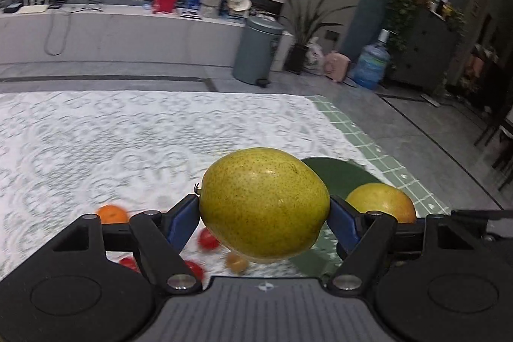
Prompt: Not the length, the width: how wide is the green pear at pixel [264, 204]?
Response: Approximately 63 millimetres.

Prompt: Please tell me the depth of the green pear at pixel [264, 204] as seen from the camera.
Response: Approximately 119 millimetres.

